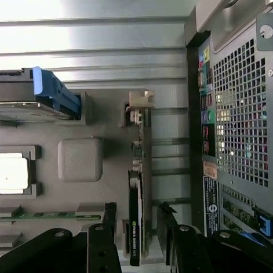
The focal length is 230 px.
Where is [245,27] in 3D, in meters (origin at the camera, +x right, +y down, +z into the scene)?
(0.085, -0.085, 0.181)

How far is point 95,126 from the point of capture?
29.1cm

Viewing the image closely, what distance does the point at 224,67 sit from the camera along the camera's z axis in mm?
222

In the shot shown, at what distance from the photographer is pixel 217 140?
24.4 cm

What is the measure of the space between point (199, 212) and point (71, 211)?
16.3 centimetres

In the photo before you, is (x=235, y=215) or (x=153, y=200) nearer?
(x=235, y=215)

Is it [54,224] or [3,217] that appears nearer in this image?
[3,217]

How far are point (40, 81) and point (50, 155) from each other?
175mm

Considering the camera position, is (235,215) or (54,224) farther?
(54,224)

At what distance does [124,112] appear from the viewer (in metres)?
0.256

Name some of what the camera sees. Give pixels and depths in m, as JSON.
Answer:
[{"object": "square processor", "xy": [11, 174], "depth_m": 0.267}, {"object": "grey moulded tray", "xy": [111, 171], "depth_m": 0.293}, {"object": "gpu", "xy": [138, 189], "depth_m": 0.218}, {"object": "narrow green memory stick", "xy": [41, 215], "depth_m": 0.272}]

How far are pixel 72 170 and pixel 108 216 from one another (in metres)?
0.043

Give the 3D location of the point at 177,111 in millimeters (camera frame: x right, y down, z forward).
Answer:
(54, -33, 303)

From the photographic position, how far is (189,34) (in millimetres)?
271

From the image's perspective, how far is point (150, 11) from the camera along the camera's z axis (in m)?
0.297

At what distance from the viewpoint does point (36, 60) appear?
0.289 meters

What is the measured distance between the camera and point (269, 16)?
14.9 cm

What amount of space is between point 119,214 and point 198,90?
18.6 centimetres
